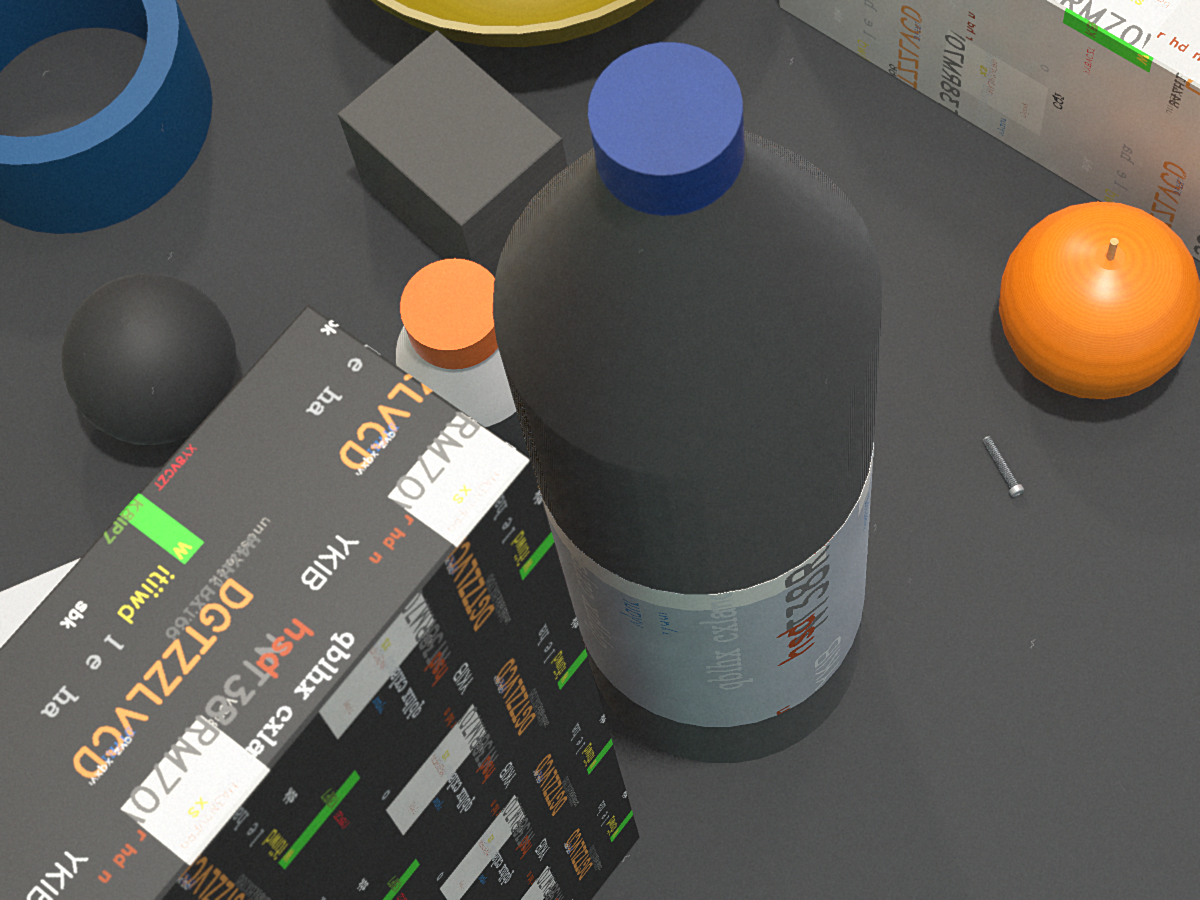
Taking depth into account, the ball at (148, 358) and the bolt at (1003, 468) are 28 cm apart.
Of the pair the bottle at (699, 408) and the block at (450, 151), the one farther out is the block.
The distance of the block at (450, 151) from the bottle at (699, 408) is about 29 cm.
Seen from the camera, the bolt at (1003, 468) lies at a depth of 73 cm.
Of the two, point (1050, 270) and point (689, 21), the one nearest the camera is point (1050, 270).
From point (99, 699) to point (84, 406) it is 33 cm.
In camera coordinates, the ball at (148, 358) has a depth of 72 cm.
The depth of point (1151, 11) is 69 cm.
